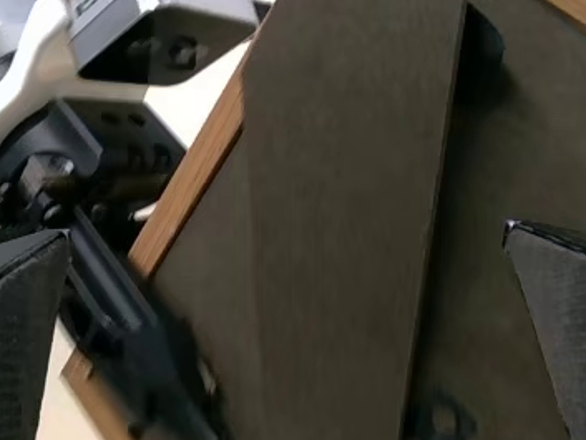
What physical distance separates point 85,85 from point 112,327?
7.4cm

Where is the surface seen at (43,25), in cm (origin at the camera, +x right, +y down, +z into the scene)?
(-7.0, -5.5, 17.5)

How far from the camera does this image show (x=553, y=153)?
11.7cm

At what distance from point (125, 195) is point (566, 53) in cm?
12.3

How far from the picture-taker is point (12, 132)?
189 mm

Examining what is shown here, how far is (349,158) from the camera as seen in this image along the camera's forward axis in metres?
0.129

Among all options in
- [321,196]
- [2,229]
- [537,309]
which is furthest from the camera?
[2,229]

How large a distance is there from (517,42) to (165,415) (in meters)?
0.118

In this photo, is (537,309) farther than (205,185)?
No

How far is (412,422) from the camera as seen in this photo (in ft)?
0.444

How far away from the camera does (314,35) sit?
0.129 meters

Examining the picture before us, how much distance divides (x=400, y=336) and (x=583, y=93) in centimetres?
5.5

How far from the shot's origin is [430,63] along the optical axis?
11.9 centimetres

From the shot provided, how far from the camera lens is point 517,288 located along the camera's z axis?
0.122 metres

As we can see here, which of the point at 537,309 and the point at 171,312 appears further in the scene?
the point at 171,312

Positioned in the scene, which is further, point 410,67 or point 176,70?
point 176,70

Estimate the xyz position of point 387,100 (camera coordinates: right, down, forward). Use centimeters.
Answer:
(1.7, -2.2, 12.4)

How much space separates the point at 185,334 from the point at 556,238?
0.097 metres

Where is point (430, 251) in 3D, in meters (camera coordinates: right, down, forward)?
(0.026, 0.006, 0.129)

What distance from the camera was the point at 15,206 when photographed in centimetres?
18.5

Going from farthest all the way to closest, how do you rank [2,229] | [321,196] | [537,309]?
1. [2,229]
2. [321,196]
3. [537,309]

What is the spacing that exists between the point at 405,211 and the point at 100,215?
96 mm

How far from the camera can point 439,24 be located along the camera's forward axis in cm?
11.8
